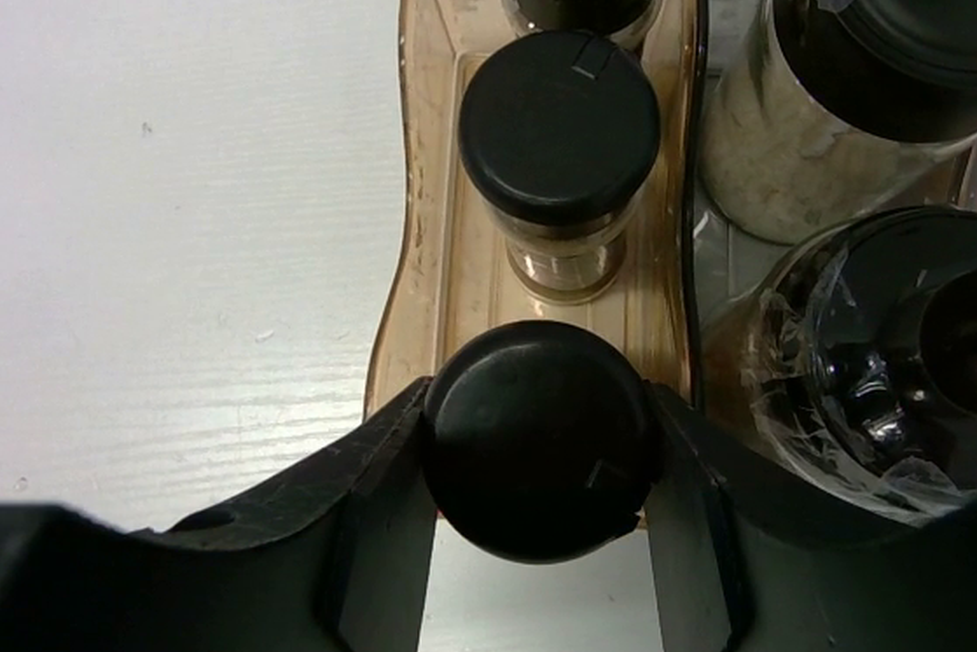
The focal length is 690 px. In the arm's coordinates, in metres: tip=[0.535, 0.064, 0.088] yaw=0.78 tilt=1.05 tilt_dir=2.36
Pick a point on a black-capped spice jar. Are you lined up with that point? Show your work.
Black-capped spice jar: pixel (535, 436)
Going straight down, the gripper lands at: (539, 394)
Gap right in the image ≈ 0.001 m
Gap up in the image ≈ -0.009 m
Image right, in the arm's axes = (cos(yaw), sin(yaw)) = (cos(0.78), sin(0.78)) = (0.711, 0.703)
Image up, in the arm's axes = (-sin(yaw), cos(yaw)) = (-0.703, 0.711)
Move = gap right × image right + gap up × image up = 0.001 × (0.711, 0.703) + (-0.009) × (-0.703, 0.711) = (0.007, -0.006) m
Goal = tip + move = (0.535, 0.064) + (0.007, -0.006) = (0.542, 0.058) m
Length of the move = √(0.007² + (-0.006)²) = 0.009 m
Lined up (within 0.02 m)? 0.009 < 0.02, so yes
